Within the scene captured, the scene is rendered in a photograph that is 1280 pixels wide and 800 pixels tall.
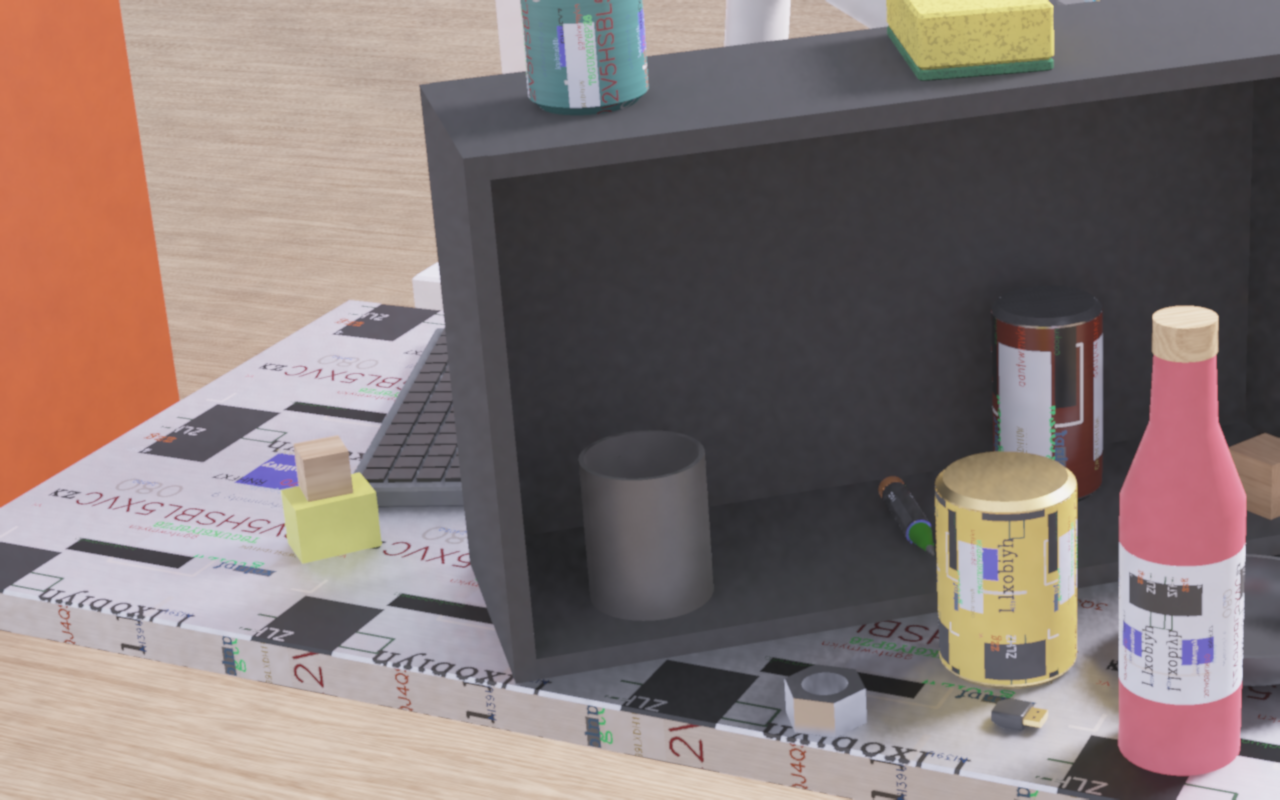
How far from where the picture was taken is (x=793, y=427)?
1498 mm

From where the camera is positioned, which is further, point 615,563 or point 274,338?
point 274,338

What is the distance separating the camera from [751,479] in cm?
150.4

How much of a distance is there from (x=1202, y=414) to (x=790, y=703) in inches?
10.68

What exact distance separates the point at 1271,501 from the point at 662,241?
1.284 feet

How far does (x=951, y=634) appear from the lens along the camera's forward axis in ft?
4.246

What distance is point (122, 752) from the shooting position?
254.4 cm

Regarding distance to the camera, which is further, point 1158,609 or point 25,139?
point 25,139

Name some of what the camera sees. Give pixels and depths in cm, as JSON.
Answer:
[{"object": "can", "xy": [1049, 378], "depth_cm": 143.5}, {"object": "cube", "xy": [323, 468], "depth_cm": 149.0}]

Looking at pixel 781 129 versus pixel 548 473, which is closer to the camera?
pixel 781 129

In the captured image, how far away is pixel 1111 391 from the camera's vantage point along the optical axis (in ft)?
5.050

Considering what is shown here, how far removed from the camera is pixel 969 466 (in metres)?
1.294

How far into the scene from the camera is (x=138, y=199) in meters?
3.031

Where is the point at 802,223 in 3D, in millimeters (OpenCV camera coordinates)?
(98, -106, 1452)

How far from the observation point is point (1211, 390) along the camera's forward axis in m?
1.142

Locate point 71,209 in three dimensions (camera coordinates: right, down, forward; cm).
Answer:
(-68.7, -23.0, 292.0)

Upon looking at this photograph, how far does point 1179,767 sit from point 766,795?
3.954ft

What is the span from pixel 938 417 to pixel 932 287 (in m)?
0.087
